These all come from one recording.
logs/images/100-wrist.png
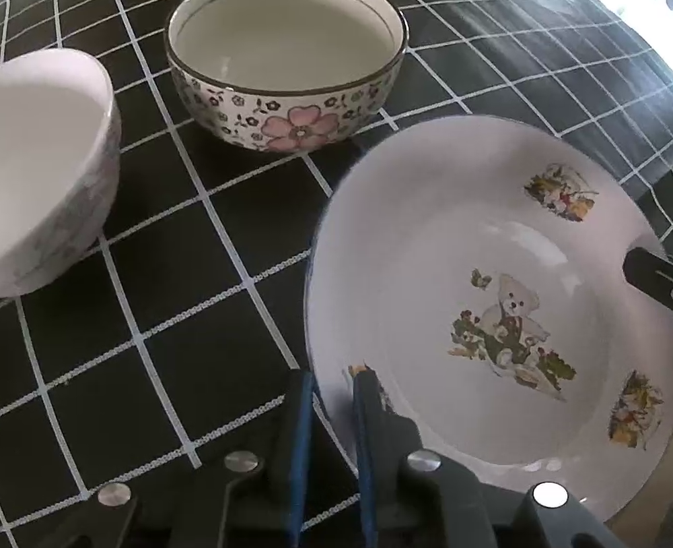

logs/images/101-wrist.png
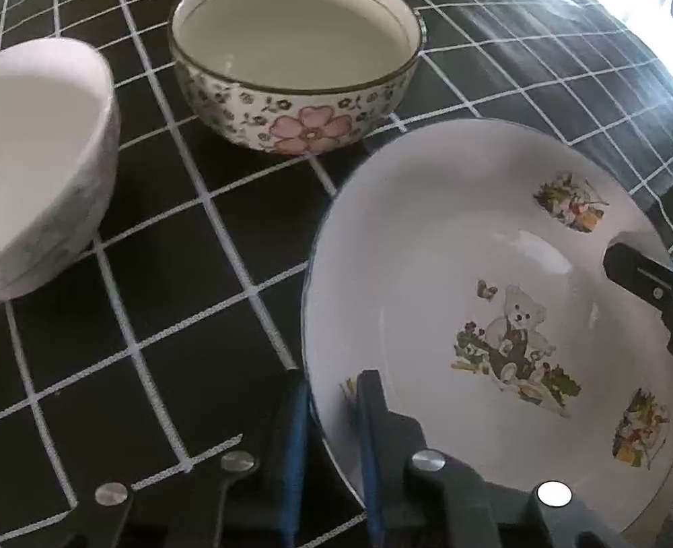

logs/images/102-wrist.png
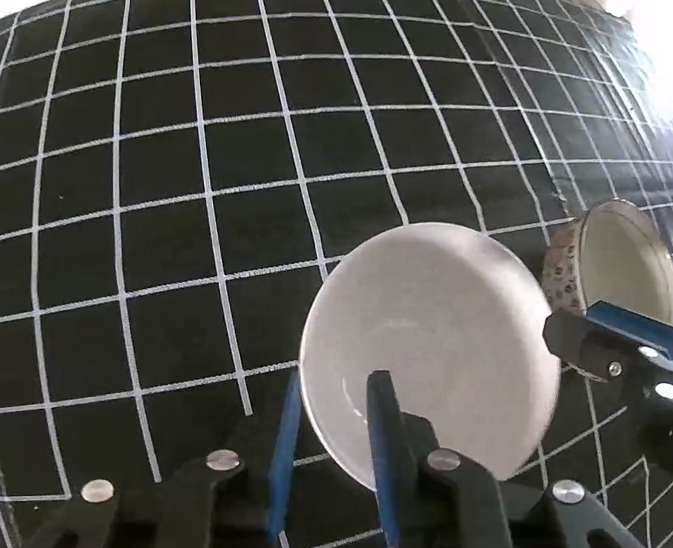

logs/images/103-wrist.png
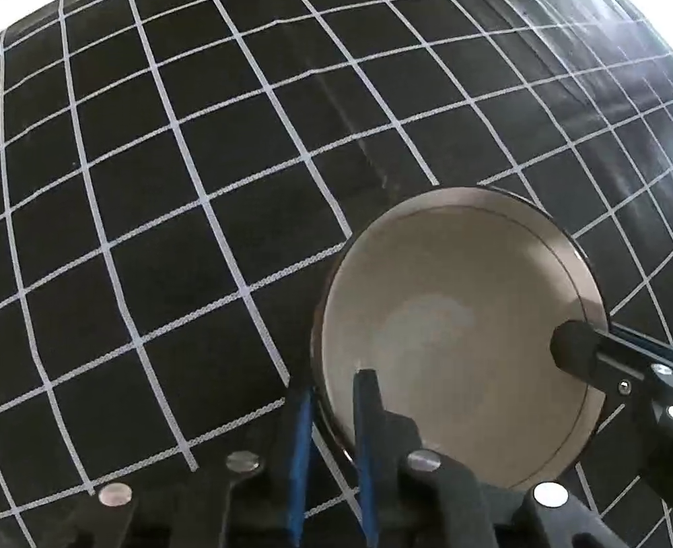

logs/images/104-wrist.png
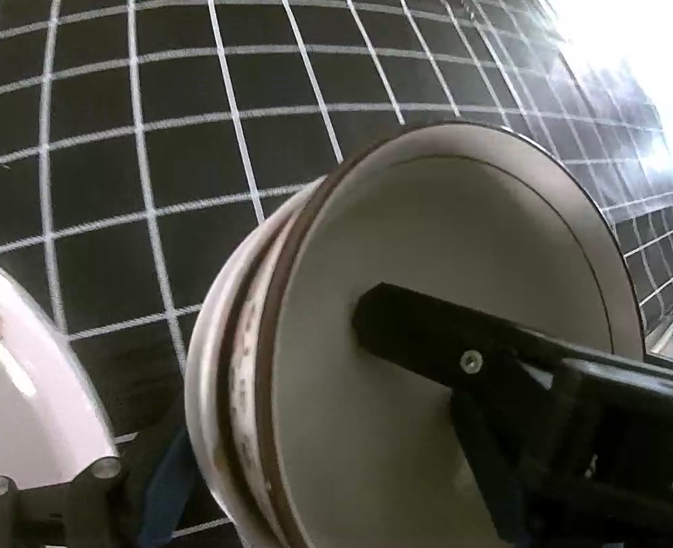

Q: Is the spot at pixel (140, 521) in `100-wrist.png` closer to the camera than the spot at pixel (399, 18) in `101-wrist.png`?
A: Yes.
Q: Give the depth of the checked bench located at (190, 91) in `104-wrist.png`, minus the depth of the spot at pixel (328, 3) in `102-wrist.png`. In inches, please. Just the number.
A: -3.8
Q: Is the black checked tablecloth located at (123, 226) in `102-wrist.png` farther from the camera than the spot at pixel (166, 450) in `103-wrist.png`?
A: Yes.
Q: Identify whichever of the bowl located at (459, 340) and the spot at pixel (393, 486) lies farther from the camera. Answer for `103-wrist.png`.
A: bowl located at (459, 340)
